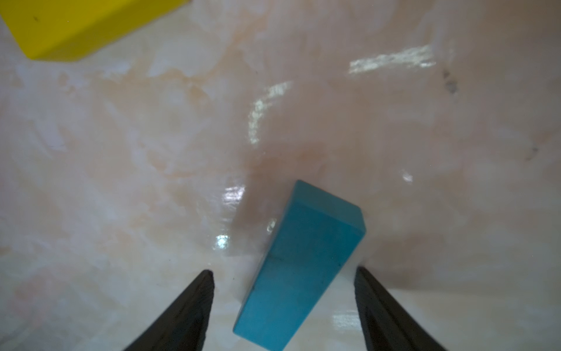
Prompt: Relative to the spot at (223, 156), how far back does the spot at (148, 314) sit?
A. 1.6 inches
B. 3.4 inches
C. 4.9 inches
D. 2.3 inches
Response: D.

Prompt: Camera-to-spot at (238, 116) range?
A. 3.1 inches
B. 2.2 inches
C. 6.2 inches
D. 4.4 inches
Response: A.

Prompt: Range to the spot at (130, 319)?
A. 9.6 inches
B. 6.1 inches
C. 15.3 inches
Response: B.

Prompt: Which is at a greater distance from the camera, the spot at (253, 241) or the spot at (362, 183)?
A. the spot at (362, 183)
B. the spot at (253, 241)
Response: B.

